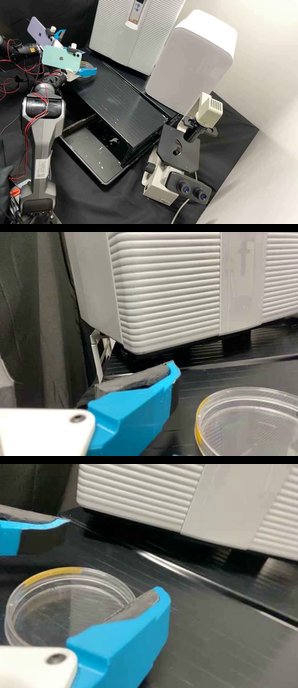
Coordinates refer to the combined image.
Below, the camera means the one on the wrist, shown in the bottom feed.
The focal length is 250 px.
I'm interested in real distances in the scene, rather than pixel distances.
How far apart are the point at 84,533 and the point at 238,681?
0.751 feet

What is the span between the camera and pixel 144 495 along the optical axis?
250mm

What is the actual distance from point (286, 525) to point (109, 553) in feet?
0.634

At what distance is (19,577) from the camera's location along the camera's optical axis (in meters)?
0.217

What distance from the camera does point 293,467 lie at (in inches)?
8.95

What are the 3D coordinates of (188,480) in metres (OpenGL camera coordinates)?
(0.038, 0.094, -0.239)

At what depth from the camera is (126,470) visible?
0.780 feet

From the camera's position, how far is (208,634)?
21.8 centimetres

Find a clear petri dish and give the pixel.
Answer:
(68, 604)

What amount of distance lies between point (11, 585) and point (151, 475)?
0.161m

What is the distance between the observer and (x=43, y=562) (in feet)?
0.793

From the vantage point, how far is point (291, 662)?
0.216 meters

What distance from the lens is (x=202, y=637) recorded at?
8.40 inches

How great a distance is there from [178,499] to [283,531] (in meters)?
0.118

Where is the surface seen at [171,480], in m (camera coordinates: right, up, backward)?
(0.022, 0.094, -0.240)
